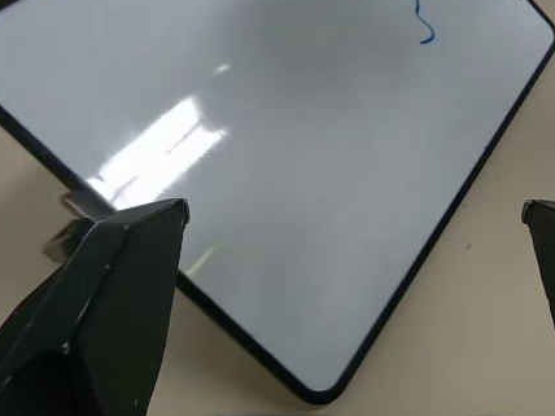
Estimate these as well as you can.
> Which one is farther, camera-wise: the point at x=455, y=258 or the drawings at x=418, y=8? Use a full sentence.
Comparing the drawings at x=418, y=8 and the point at x=455, y=258, the more distant object is the drawings at x=418, y=8.
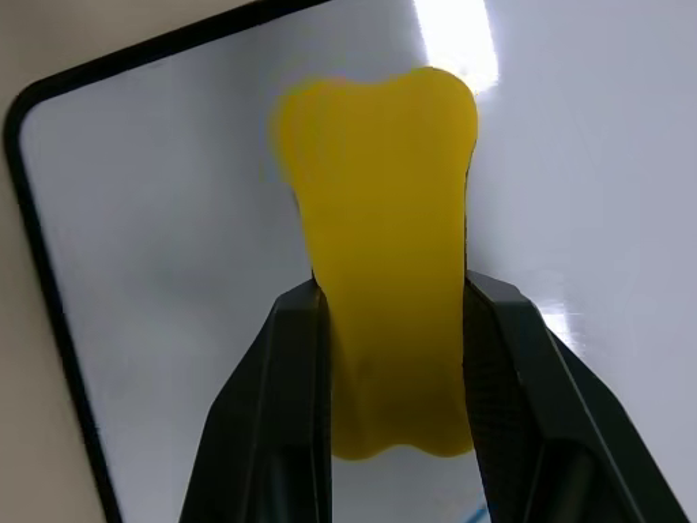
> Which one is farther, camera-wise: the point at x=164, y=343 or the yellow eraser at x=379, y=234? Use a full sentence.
Comparing the yellow eraser at x=379, y=234 and the point at x=164, y=343, the more distant object is the point at x=164, y=343.
